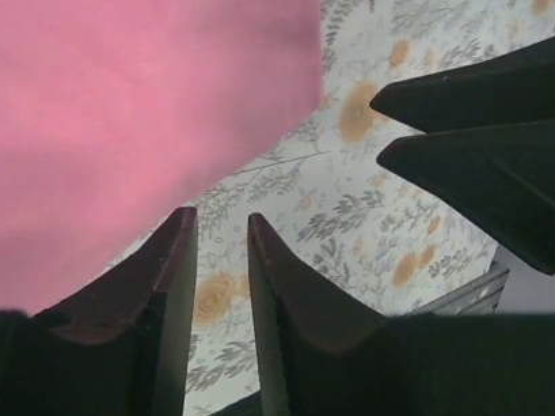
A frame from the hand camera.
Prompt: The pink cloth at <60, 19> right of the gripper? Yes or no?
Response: No.

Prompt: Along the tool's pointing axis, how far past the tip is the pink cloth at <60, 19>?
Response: 9.0 centimeters.

